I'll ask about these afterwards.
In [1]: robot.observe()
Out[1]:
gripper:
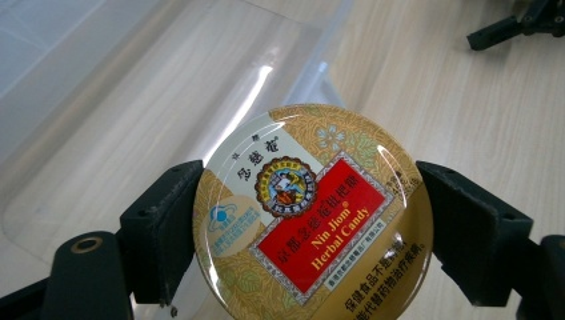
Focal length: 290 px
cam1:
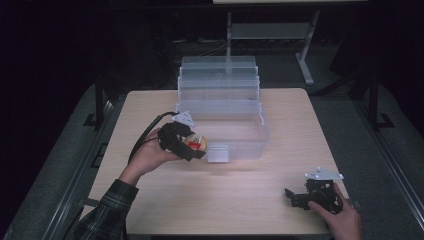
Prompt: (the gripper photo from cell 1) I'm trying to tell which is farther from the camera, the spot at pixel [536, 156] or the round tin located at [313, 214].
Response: the spot at pixel [536, 156]

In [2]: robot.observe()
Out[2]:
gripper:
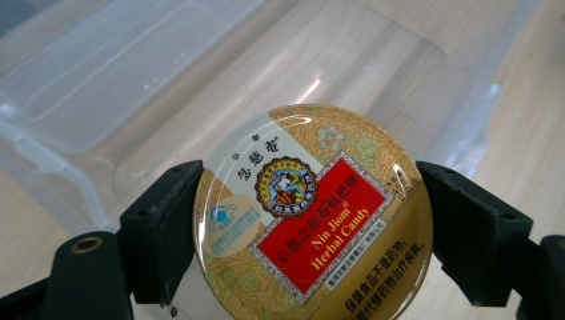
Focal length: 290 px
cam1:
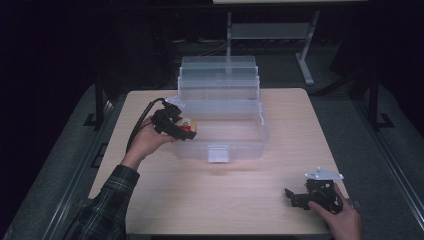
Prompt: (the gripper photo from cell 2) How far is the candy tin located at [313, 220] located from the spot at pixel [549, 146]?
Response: 299 millimetres

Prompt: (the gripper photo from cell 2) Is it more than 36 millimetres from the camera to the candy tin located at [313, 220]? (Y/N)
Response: Y

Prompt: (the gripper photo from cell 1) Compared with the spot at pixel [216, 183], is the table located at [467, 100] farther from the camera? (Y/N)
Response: Y

